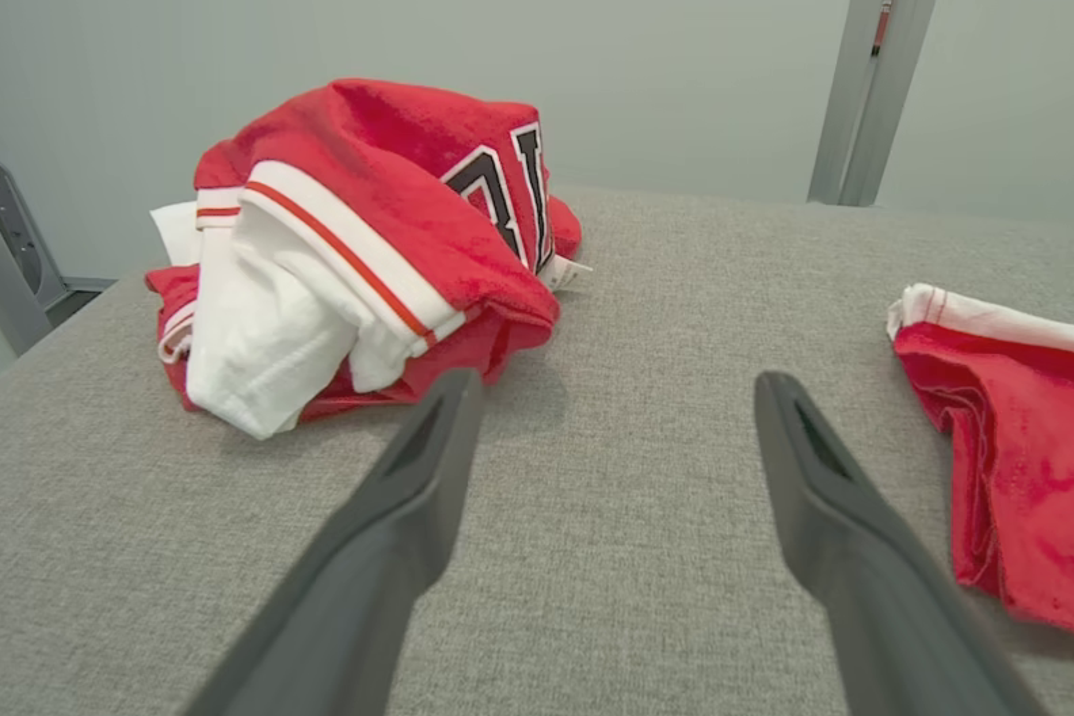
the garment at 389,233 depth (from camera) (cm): 20.7
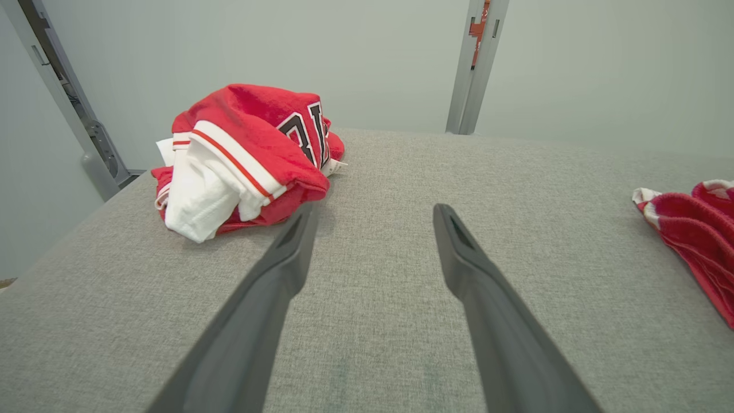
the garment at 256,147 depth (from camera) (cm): 20.1
